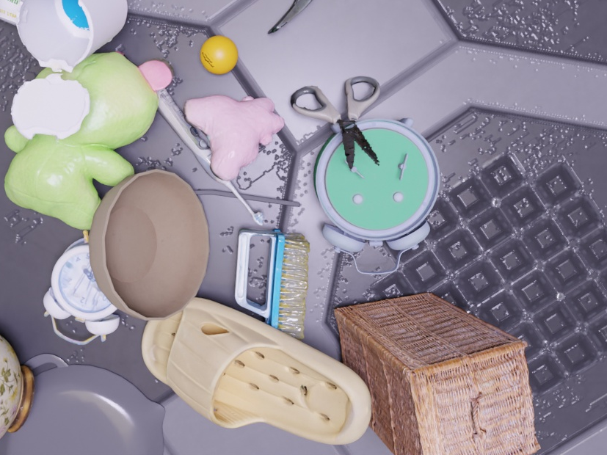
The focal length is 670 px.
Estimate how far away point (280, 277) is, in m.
0.693
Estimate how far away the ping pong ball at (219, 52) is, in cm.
71.0
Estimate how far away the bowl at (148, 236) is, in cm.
69.3
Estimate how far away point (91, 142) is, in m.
0.642
